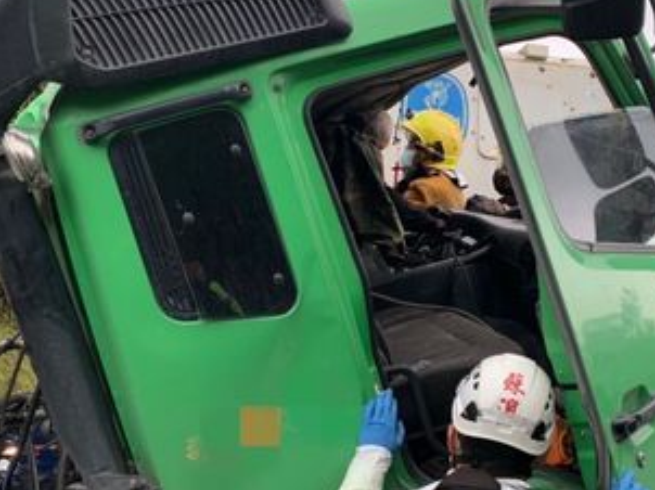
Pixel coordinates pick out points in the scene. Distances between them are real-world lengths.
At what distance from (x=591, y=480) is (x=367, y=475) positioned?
515 mm

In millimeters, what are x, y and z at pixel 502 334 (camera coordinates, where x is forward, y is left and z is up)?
(2744, -436, -225)

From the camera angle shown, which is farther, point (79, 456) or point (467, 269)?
point (467, 269)

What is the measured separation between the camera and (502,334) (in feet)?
9.00

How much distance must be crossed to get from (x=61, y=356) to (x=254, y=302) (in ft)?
1.55

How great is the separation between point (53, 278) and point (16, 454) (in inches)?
48.5

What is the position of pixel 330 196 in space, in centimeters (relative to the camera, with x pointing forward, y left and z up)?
(251, -1, 11)

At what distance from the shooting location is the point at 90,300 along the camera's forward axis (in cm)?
248

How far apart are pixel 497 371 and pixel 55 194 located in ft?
3.42

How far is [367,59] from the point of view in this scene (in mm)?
2534

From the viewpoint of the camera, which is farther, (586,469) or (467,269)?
(467,269)

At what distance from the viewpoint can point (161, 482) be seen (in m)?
2.37

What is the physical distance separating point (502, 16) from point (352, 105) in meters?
0.46

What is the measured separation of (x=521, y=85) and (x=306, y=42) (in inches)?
23.2

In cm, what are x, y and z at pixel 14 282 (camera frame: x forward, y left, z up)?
(252, 71, -9)

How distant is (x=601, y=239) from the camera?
263 centimetres

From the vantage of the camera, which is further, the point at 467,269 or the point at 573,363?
the point at 467,269

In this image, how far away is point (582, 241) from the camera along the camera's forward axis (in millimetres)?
2537

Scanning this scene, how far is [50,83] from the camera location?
7.87 feet

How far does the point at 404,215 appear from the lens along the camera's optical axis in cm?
328

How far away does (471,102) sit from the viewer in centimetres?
576
